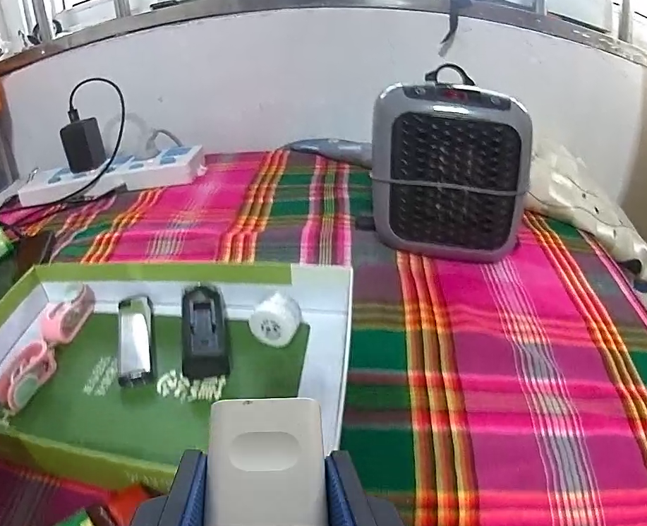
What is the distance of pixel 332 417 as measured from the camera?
0.206 meters

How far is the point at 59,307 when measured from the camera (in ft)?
0.851

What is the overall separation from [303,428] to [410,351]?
5.89 inches

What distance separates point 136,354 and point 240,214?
0.203 metres

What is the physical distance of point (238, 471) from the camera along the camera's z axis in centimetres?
10.0

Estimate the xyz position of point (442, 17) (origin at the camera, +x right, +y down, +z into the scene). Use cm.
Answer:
(15.6, -31.2, 46.8)

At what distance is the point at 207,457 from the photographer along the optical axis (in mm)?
104

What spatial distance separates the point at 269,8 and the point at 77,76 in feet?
0.980

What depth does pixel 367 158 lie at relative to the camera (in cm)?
49.1

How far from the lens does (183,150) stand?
1.697 ft

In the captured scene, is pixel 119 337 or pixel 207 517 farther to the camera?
pixel 119 337

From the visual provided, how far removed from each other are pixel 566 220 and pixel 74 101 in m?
0.670

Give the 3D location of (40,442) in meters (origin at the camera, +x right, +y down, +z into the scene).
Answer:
(-0.125, 0.075, 0.150)

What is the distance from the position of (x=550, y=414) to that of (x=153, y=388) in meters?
0.224

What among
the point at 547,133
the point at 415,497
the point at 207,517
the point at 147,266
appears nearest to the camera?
the point at 207,517

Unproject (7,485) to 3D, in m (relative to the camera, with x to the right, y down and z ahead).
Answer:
(-0.166, 0.111, 0.161)

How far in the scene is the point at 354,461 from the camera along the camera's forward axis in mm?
187

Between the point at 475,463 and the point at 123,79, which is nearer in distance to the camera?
the point at 475,463

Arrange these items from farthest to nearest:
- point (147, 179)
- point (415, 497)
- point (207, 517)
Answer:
point (147, 179), point (415, 497), point (207, 517)

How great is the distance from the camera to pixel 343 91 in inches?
21.02

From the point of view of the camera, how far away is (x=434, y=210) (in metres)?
0.310

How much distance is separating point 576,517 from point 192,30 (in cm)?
62.2

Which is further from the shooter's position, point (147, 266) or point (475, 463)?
point (147, 266)
